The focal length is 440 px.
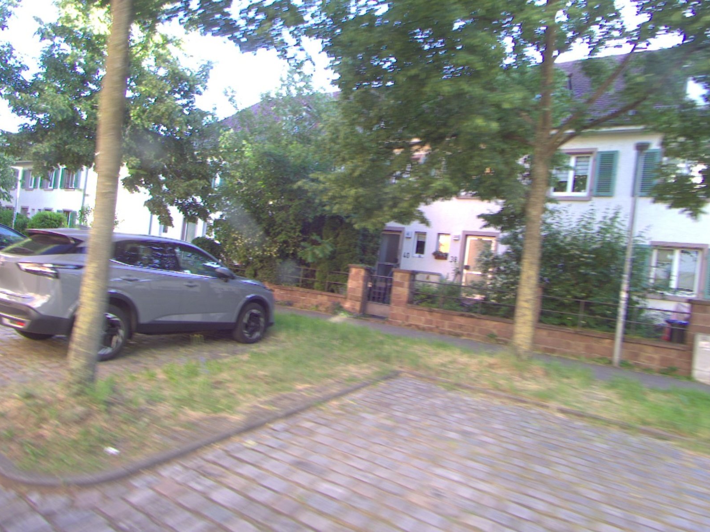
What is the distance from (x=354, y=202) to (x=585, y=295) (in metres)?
6.27

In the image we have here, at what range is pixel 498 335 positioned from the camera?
434 inches

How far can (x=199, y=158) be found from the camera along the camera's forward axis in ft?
46.2

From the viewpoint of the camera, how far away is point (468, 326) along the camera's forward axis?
37.4ft

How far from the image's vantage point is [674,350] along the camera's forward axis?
9.33 m

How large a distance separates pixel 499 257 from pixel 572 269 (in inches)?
71.5

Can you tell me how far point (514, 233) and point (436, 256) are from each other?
3.88 m

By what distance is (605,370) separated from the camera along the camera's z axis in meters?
9.21

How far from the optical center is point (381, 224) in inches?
321

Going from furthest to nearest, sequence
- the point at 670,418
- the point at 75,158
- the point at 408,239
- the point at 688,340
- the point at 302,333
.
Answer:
the point at 408,239
the point at 75,158
the point at 688,340
the point at 302,333
the point at 670,418

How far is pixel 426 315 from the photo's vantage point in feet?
39.4

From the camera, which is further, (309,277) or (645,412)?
(309,277)

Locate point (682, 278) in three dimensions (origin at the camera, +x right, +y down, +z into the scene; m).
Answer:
(9.32, 0.34, 12.82)

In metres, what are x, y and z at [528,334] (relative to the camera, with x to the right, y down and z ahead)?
(2.88, 1.10, 7.37)

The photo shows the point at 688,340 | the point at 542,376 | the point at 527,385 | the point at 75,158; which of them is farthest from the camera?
the point at 75,158

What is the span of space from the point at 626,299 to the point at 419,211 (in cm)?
526

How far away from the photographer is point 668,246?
12851 mm

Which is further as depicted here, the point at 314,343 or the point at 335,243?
the point at 335,243

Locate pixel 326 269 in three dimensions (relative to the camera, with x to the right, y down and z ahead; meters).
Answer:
(-0.91, 0.10, 13.84)

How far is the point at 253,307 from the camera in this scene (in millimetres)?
7532

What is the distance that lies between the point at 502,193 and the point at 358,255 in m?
6.51

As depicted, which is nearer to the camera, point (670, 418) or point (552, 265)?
point (670, 418)

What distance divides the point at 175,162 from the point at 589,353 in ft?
45.3
